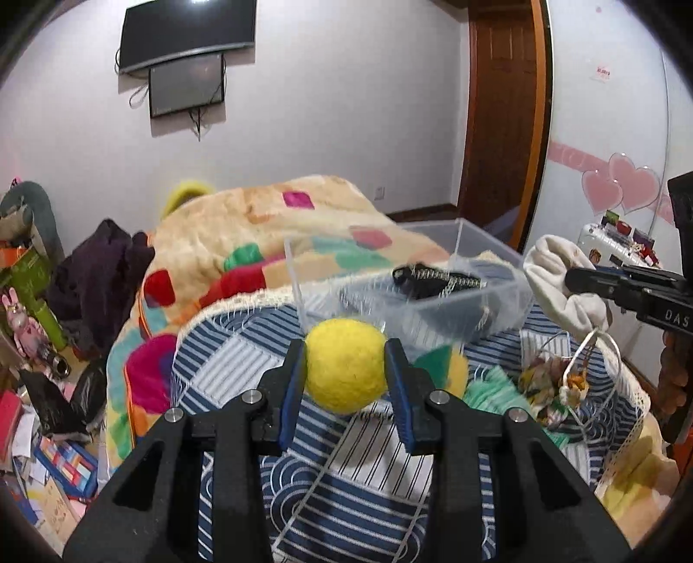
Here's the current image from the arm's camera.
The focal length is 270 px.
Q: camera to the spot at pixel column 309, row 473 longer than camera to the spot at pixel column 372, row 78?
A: Nope
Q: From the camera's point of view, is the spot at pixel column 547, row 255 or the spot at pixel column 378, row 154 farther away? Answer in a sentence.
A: The more distant is the spot at pixel column 378, row 154.
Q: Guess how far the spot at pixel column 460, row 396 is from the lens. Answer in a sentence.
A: The spot at pixel column 460, row 396 sits about 173mm away.
